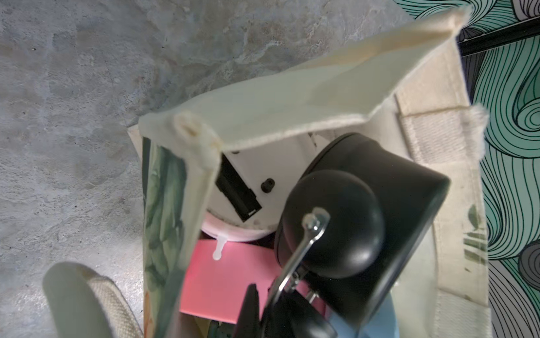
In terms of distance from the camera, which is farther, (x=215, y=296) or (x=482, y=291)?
(x=482, y=291)

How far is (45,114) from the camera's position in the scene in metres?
0.209

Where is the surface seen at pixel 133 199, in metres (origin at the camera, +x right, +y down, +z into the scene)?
(-0.163, 0.034, 0.255)

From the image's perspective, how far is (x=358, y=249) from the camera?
0.075 m

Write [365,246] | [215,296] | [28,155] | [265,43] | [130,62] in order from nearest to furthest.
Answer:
1. [365,246]
2. [215,296]
3. [28,155]
4. [130,62]
5. [265,43]

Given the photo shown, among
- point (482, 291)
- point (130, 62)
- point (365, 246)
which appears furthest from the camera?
point (130, 62)

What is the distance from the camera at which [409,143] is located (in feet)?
0.471

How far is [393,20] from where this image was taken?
20.34 inches

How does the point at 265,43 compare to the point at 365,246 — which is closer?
the point at 365,246

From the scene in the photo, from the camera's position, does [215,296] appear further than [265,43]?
No

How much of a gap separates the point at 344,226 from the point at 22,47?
31.5 centimetres

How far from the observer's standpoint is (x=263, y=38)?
1.106 feet

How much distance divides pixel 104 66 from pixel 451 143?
1.039 ft

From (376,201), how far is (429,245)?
134 mm

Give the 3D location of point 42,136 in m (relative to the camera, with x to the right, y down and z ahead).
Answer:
(-0.228, -0.030, 0.209)

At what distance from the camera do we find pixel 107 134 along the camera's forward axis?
0.779 ft

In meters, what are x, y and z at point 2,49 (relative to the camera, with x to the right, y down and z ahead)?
(-0.247, -0.104, 0.191)

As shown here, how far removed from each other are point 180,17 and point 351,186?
0.301m

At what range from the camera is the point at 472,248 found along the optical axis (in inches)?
6.42

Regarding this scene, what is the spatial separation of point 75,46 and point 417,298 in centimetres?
39.2

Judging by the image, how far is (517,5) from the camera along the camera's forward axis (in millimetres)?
538

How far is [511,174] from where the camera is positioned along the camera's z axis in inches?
23.32

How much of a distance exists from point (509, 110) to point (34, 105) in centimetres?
94.7
